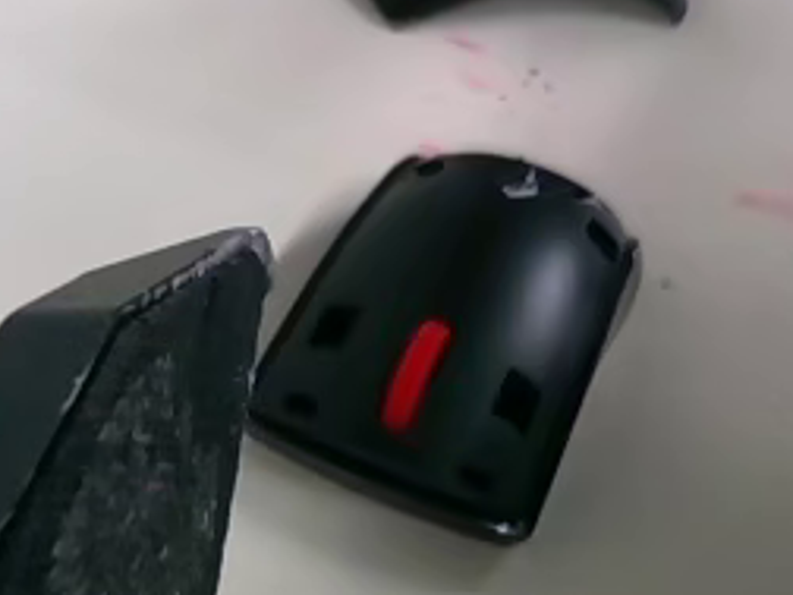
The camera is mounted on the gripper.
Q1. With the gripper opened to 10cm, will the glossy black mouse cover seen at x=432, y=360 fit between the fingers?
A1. Yes.

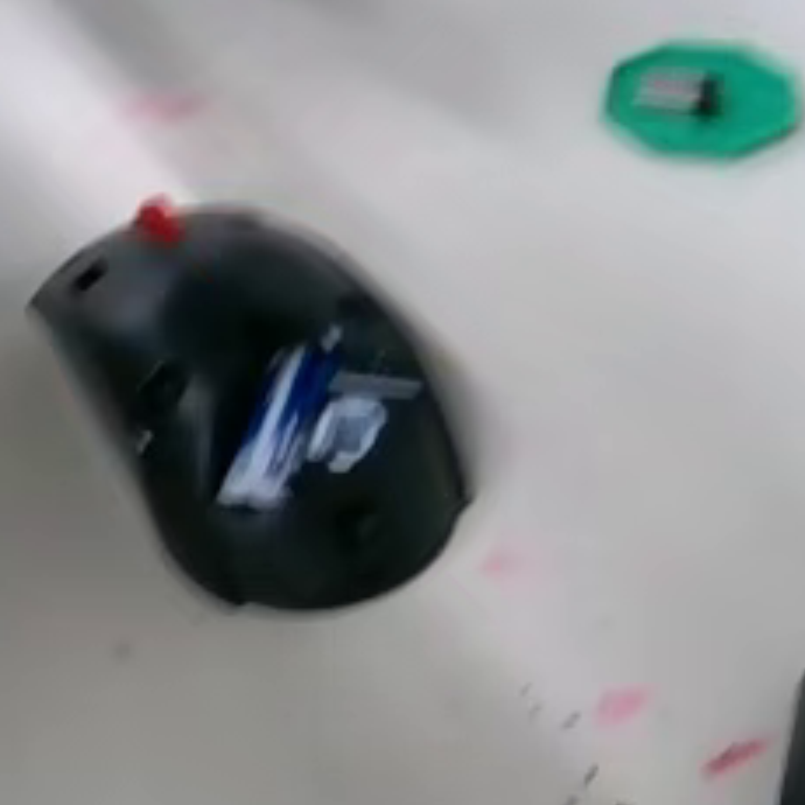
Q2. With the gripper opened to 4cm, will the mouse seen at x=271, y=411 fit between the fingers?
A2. No.

